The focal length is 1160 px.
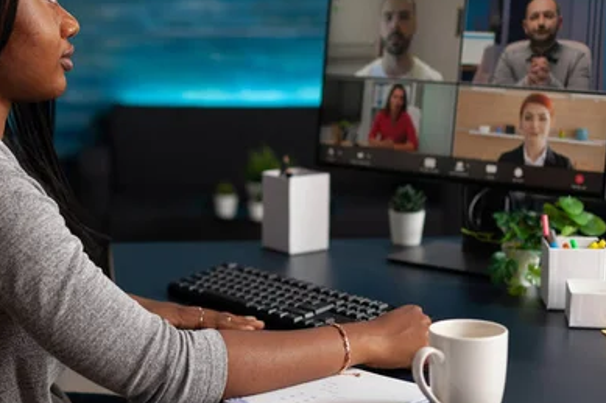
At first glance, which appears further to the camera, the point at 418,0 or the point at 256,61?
the point at 256,61

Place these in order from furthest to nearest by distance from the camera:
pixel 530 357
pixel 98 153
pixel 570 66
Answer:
pixel 98 153 → pixel 570 66 → pixel 530 357

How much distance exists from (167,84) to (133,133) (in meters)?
0.40

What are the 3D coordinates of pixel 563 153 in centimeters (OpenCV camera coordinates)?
(44, -8, 200)

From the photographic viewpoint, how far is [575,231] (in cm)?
187

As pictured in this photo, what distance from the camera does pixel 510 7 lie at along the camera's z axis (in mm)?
2038

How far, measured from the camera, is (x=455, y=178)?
7.06 ft

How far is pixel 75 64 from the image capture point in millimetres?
5003

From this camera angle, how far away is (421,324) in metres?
1.49

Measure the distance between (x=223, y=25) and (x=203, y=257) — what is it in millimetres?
3104

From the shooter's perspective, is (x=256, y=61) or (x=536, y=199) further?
(x=256, y=61)

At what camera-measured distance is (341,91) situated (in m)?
2.28

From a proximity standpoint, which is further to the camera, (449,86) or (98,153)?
(98,153)

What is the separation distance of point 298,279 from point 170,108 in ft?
10.1

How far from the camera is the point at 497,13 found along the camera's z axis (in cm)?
205

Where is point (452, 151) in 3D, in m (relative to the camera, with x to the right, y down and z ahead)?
(0.27, -0.09, 2.14)

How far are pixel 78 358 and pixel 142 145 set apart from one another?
11.8 feet

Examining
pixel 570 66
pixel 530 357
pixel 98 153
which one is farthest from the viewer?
pixel 98 153

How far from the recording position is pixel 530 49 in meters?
2.01

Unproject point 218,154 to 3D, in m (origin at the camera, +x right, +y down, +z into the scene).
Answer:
(-0.35, -0.20, 4.84)

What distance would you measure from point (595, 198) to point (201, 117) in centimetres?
307

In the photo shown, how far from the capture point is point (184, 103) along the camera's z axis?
515cm

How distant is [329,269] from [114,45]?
3.23 m
